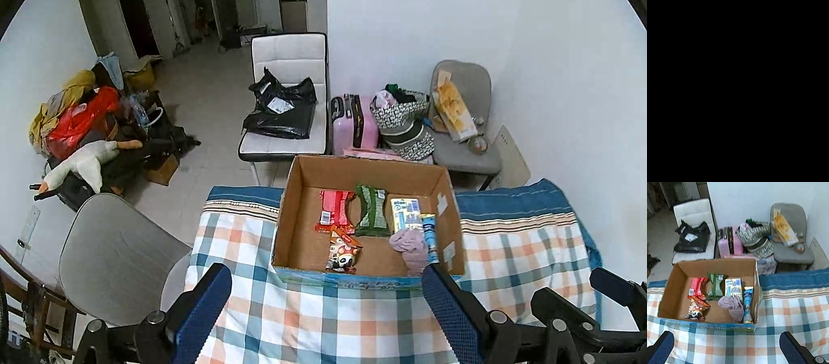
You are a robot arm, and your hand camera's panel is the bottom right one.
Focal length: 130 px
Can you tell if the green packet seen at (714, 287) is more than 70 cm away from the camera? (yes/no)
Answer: no
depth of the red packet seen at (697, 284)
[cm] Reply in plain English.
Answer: The red packet seen at (697, 284) sits 52 cm from the camera.
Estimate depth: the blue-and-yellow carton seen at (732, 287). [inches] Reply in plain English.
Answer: In this image, the depth of the blue-and-yellow carton seen at (732, 287) is roughly 19 in.
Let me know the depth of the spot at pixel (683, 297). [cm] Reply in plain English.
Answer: The z-distance from the camera to the spot at pixel (683, 297) is 52 cm.
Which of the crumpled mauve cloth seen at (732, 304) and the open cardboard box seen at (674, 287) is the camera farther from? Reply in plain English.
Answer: Comparing the open cardboard box seen at (674, 287) and the crumpled mauve cloth seen at (732, 304), the more distant object is the open cardboard box.
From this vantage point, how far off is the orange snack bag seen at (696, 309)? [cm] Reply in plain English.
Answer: The camera is separated from the orange snack bag seen at (696, 309) by 43 cm.
